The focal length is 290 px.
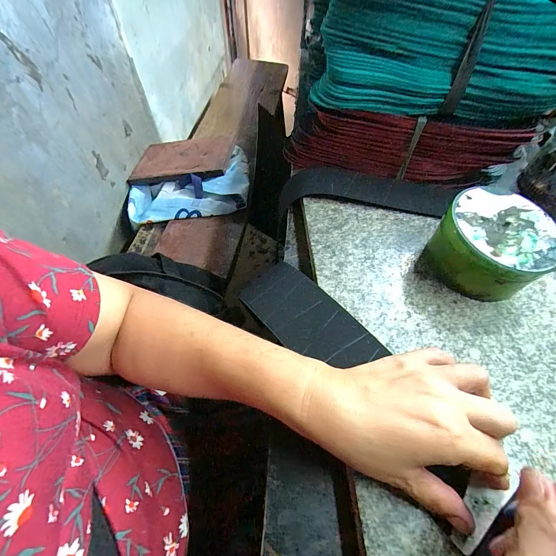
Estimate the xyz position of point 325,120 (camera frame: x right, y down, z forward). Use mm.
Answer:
(64, -207, 381)

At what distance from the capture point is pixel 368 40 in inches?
12.98

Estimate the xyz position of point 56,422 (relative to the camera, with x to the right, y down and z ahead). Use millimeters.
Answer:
(-151, 99, 200)

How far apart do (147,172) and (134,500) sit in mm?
830

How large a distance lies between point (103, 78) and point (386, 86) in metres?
0.736

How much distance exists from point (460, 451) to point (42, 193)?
770 mm

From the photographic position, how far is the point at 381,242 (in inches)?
12.86

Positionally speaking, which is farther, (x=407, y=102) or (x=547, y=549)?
(x=407, y=102)

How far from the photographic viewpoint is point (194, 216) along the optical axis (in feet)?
2.358

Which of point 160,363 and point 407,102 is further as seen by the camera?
point 407,102

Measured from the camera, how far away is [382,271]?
0.303 meters

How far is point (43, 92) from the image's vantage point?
0.566m

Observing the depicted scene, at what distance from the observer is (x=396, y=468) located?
16.9 centimetres

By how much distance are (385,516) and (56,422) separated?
0.760 feet

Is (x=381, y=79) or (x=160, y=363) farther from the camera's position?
(x=381, y=79)

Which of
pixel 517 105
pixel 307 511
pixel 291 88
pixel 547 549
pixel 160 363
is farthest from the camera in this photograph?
pixel 291 88

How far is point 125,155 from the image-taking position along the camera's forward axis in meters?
0.829

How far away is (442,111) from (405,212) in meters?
0.121

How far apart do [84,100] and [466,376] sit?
0.877 meters

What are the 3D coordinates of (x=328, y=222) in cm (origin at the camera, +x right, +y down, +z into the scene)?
(6.2, -6.6, 34.6)

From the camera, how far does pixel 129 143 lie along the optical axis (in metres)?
0.844

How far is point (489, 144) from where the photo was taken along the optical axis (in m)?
0.361

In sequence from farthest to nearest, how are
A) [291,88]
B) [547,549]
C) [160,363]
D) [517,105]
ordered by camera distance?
[291,88], [517,105], [160,363], [547,549]
